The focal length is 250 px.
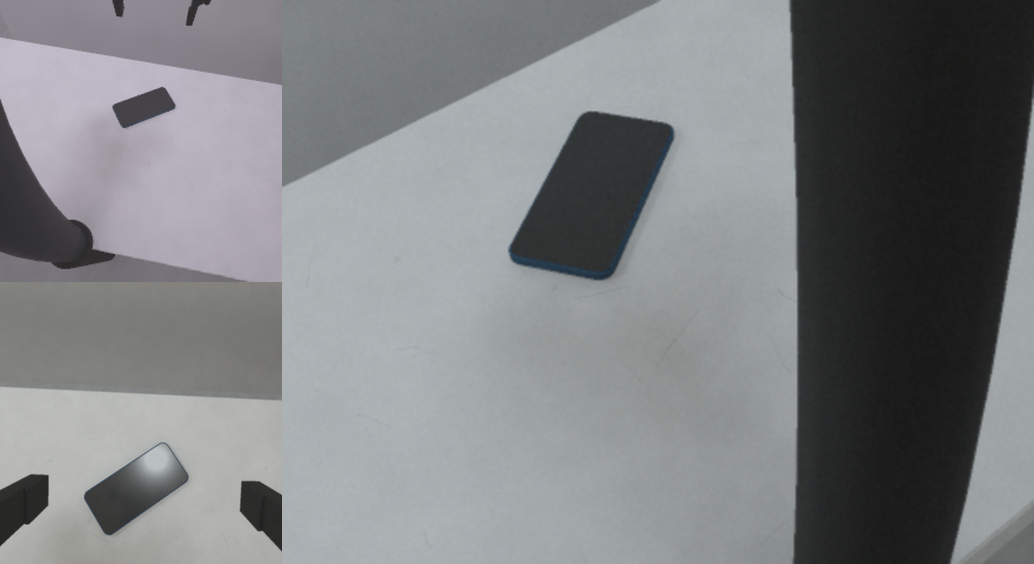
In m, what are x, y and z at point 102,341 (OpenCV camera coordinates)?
(-0.142, -0.300, 0.927)

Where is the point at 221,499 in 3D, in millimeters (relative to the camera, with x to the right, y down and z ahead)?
(128, 122, 396)

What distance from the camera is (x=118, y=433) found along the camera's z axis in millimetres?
419

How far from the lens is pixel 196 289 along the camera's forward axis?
65.9cm

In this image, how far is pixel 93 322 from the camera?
0.821m

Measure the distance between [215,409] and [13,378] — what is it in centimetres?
118.9

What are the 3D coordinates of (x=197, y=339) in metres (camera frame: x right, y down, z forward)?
(0.199, -0.297, 0.880)

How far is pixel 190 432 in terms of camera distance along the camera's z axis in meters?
0.421

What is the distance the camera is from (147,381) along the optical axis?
1264mm

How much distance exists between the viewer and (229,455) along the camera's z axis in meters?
0.413

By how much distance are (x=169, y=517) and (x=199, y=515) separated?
47 mm

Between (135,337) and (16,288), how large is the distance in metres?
0.380

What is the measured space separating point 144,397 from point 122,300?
41.5cm

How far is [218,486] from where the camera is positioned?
1.313 ft

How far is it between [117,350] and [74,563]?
0.784 metres

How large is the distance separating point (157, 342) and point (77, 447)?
24.52 inches

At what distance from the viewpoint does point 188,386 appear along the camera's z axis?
1.297 m

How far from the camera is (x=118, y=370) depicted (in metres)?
1.155
